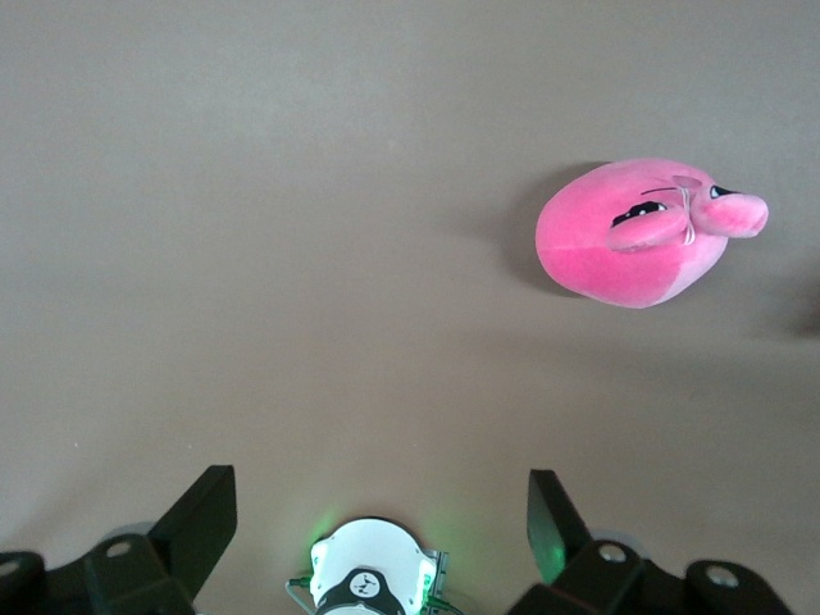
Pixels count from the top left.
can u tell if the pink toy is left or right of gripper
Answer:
right
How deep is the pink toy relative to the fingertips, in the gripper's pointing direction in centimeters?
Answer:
23.3 centimetres
